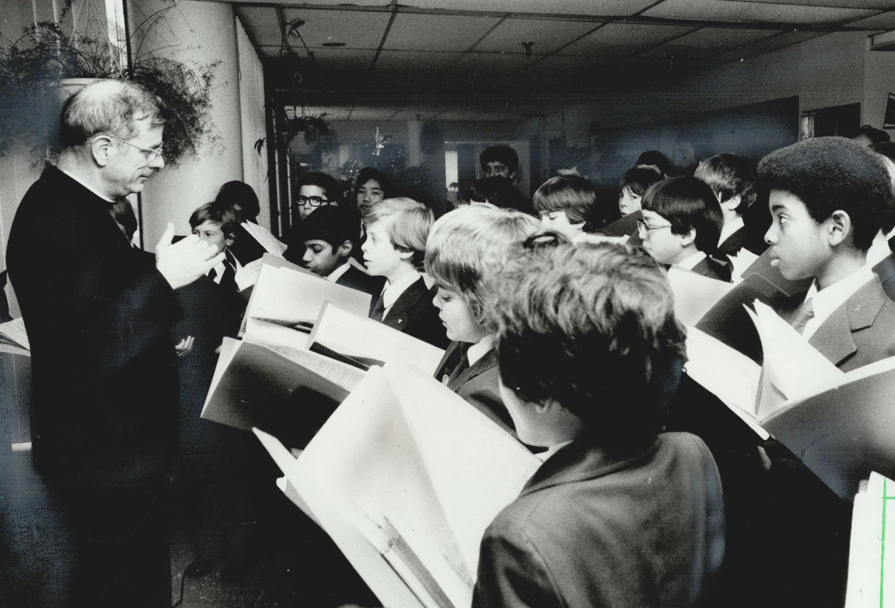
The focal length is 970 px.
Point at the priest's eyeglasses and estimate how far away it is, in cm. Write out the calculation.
Location: (145, 150)
Endpoints: (97, 135), (161, 155)
Span in the image = √((161 - 97)² + (155 - 135)²) = 67 px
Physical span ≈ 13.4 cm
Distance = focal length · physical span / span in the image = 970 · 13.4 / 67 = 194.0 cm
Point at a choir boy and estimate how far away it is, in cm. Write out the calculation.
Location: (468, 297)
Endpoints: (472, 402), (475, 204)
Span in the image = √((475 - 472)² + (402 - 204)²) = 198 px
Physical span ≈ 34.8 cm
Distance = focal length · physical span / span in the image = 970 · 34.8 / 198 = 170.5 cm
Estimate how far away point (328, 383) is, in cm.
160.9
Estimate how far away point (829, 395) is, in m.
1.21
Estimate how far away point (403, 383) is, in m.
1.29
